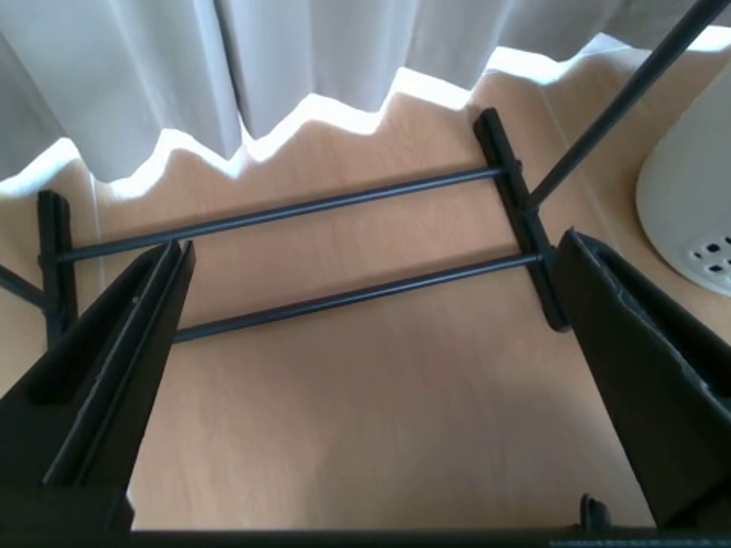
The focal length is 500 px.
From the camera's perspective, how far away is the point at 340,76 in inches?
32.78

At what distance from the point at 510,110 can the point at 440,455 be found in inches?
25.36

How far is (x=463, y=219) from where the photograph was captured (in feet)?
2.86

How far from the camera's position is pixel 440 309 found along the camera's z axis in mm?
809

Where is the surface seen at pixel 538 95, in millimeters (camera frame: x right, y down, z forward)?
(332, -348, 989)

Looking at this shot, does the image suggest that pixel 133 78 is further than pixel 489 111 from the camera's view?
No

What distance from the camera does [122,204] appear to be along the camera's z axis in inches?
32.65

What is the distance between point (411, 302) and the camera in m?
0.81

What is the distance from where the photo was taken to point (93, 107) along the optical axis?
0.69 metres

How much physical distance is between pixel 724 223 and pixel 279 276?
65.2cm

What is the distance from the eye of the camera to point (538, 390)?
77.6cm

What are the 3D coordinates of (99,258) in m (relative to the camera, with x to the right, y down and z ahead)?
(-0.436, -0.027, 0.793)

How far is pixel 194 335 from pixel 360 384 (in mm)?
262

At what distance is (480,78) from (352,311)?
47.6cm

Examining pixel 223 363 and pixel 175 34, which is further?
pixel 223 363

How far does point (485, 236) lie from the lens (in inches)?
34.01

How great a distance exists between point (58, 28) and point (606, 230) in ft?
2.86

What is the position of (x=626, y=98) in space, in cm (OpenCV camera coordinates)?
(29.5, -20.0, 58.4)

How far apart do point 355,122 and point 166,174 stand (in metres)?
0.35

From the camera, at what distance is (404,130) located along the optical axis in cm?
93.2

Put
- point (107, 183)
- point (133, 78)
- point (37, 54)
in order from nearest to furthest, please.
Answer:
1. point (37, 54)
2. point (133, 78)
3. point (107, 183)

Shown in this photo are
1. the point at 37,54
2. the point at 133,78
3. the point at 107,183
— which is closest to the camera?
the point at 37,54
